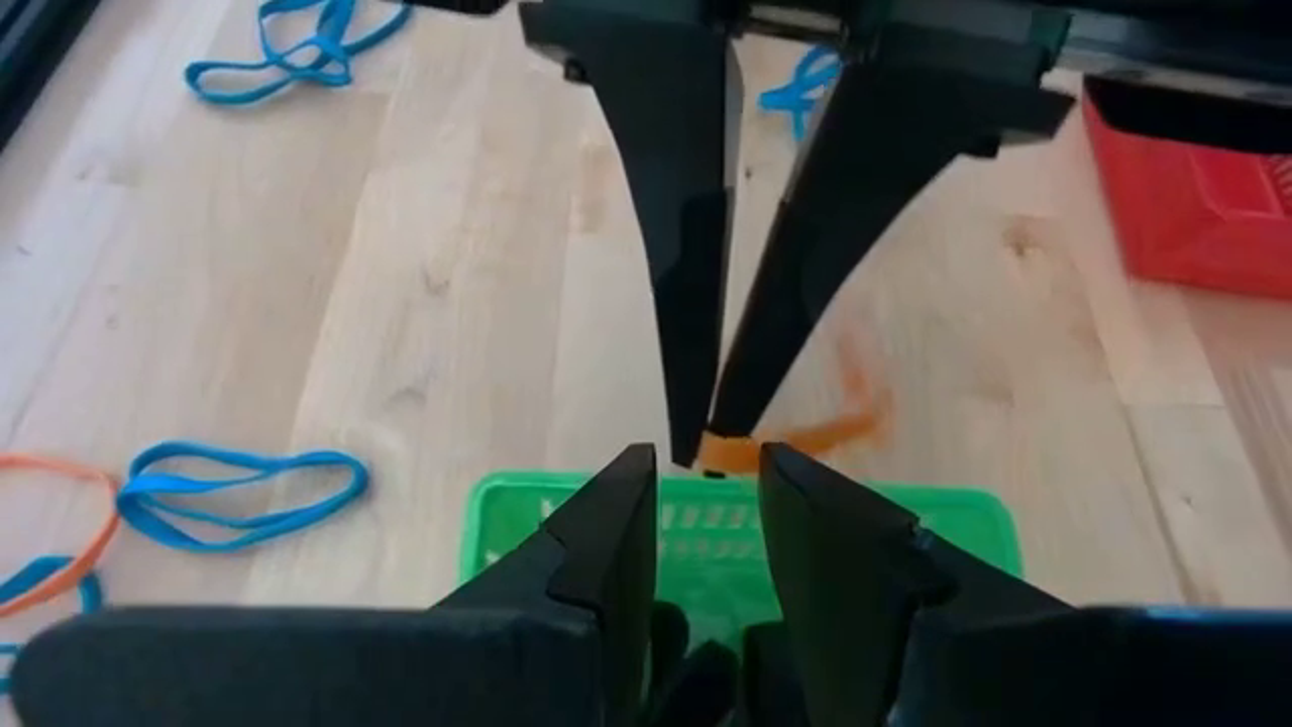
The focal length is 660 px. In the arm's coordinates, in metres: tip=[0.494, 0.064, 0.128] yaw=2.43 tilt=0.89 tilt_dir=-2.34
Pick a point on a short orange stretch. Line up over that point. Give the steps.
Short orange stretch: at (65, 578)
Where the gripper would land: (656, 620)
Error right in the image ≈ -0.187 m
Error up in the image ≈ 0.008 m
Image right, in the arm's axes = (cos(yaw), sin(yaw)) = (cos(2.43), sin(2.43)) = (-0.757, 0.653)
Image up, in the arm's axes = (-sin(yaw), cos(yaw)) = (-0.653, -0.757)
Move = error right × image right + error up × image up = -0.187 × (-0.757, 0.653) + 0.008 × (-0.653, -0.757) = (0.136, -0.128) m
Target = tip + move = (0.494, 0.064) + (0.136, -0.128) = (0.630, -0.064) m
Length of the move = √(0.136² + (-0.128)²) = 0.187 m
Lined up before the move (within 0.02 m)? 0.187 ≥ 0.02, so no
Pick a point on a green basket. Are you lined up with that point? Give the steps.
Green basket: at (715, 578)
Where the gripper would land: (656, 620)
Error right in the image ≈ 0.020 m
Error up in the image ≈ 0.013 m
Image right, in the arm's axes = (cos(yaw), sin(yaw)) = (cos(2.43), sin(2.43)) = (-0.757, 0.653)
Image up, in the arm's axes = (-sin(yaw), cos(yaw)) = (-0.653, -0.757)
Move = error right × image right + error up × image up = 0.020 × (-0.757, 0.653) + 0.013 × (-0.653, -0.757) = (-0.024, 0.003) m
Target = tip + move = (0.494, 0.064) + (-0.024, 0.003) = (0.470, 0.067) m
Length of the move = √((-0.024)² + 0.003²) = 0.024 m
Lined up (within 0.02 m)? 0.024 ≥ 0.02, so no
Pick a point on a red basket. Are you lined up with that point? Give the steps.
Red basket: at (1200, 198)
Where the gripper would land: (656, 620)
Error right in the image ≈ 0.213 m
Error up in the image ≈ 0.152 m
Image right, in the arm's axes = (cos(yaw), sin(yaw)) = (cos(2.43), sin(2.43)) = (-0.757, 0.653)
Image up, in the arm's axes = (-sin(yaw), cos(yaw)) = (-0.653, -0.757)
Move = error right × image right + error up × image up = 0.213 × (-0.757, 0.653) + 0.152 × (-0.653, -0.757) = (-0.260, 0.024) m
Target = tip + move = (0.494, 0.064) + (-0.260, 0.024) = (0.234, 0.088) m
Length of the move = √((-0.260)² + 0.024²) = 0.261 m
Lined up (within 0.02 m)? 0.261 ≥ 0.02, so no
